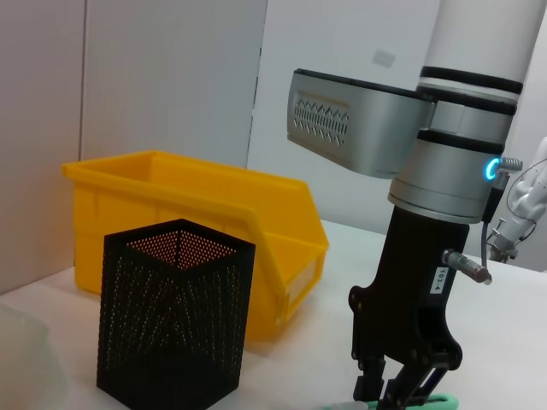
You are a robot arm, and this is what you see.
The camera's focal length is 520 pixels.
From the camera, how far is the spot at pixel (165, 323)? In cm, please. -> 30.9 centimeters
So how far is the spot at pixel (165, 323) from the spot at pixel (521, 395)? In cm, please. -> 29.9 centimeters
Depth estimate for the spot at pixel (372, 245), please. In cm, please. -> 75.0 centimeters
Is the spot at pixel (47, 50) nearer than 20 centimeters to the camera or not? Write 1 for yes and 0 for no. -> 0
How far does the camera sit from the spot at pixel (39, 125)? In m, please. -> 0.463 meters
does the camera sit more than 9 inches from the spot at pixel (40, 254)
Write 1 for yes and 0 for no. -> 1
